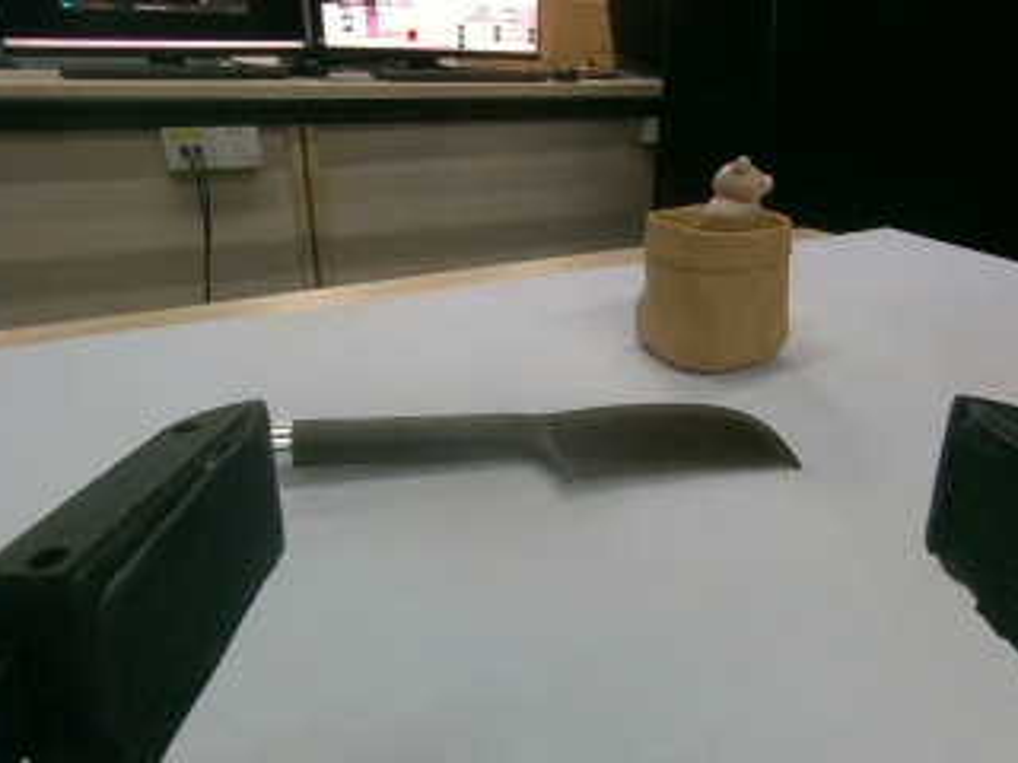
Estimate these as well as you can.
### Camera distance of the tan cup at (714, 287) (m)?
0.348

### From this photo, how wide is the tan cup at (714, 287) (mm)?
76

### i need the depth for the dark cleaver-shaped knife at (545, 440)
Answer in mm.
290

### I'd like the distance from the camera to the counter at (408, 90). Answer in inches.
53.9

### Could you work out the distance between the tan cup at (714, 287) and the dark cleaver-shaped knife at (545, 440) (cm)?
12.6

